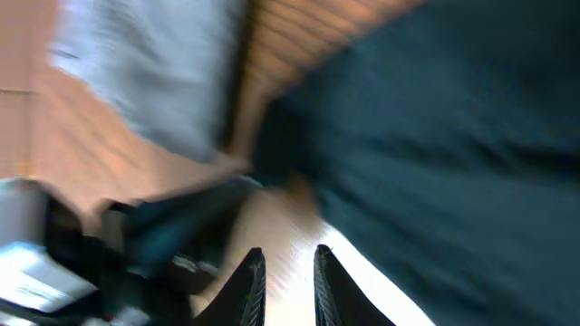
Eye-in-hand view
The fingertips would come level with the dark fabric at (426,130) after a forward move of 10.4 cm.
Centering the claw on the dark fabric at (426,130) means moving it 8.7 cm to the right and 1.2 cm up.
